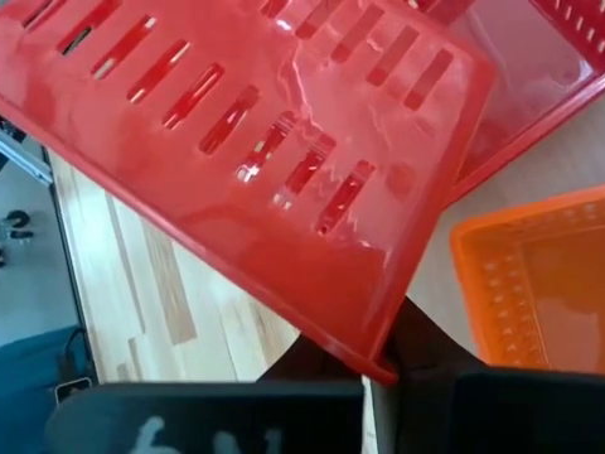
How far is it from the shelf near (571, 51) over to pixel (403, 130)?
about 171 millimetres

depth from camera for the shelf near (571, 51)
about 198 millimetres

Now find how far pixel (427, 247) is from pixel (400, 128).
about 212 millimetres

What's the distance between pixel (197, 333) and pixel (354, 236)?
about 401 millimetres

